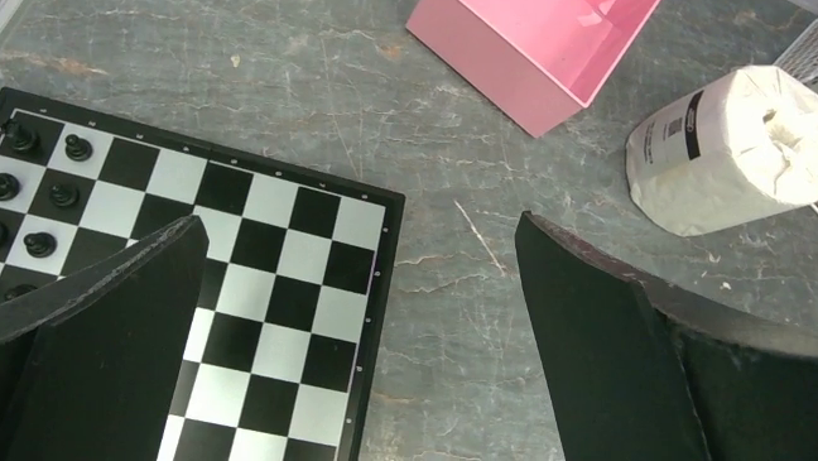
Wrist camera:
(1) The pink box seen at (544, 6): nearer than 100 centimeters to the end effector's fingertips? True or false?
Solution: true
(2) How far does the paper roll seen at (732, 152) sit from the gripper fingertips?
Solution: approx 13.4 inches
